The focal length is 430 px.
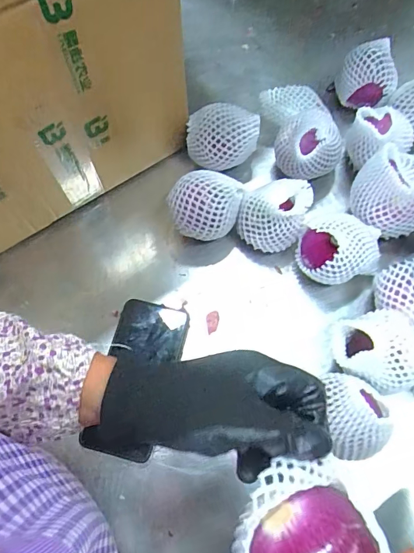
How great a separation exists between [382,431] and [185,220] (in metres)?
0.289

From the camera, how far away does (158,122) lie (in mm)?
526

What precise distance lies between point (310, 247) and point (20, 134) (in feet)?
1.049

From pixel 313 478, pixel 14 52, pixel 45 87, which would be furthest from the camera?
pixel 45 87

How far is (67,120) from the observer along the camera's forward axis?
42.3 centimetres

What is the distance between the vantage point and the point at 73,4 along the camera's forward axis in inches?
13.61

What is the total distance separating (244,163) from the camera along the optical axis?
1.877ft

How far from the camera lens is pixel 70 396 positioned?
26.5cm

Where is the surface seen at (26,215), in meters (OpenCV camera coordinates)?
(-0.214, -0.072, 0.507)

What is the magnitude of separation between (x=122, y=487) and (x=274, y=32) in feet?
2.152

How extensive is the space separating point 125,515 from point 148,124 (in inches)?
17.24

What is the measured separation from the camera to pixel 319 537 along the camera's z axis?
9.18 inches

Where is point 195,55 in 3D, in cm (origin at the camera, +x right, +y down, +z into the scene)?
(-1.8, -33.2, 64.2)

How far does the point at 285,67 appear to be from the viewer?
63.0 centimetres

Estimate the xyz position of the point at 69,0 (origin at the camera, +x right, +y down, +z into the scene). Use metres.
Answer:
(-0.107, -0.215, 0.334)

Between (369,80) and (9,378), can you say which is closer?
(9,378)

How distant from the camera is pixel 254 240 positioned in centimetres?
50.1

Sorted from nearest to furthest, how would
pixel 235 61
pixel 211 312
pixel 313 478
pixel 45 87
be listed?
pixel 313 478 → pixel 45 87 → pixel 211 312 → pixel 235 61

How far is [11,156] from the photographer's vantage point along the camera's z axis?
0.430m

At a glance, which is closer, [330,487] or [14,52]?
[330,487]

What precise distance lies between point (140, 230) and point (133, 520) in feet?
1.085

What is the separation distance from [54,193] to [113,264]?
0.109 metres

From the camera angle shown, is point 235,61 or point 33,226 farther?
point 235,61
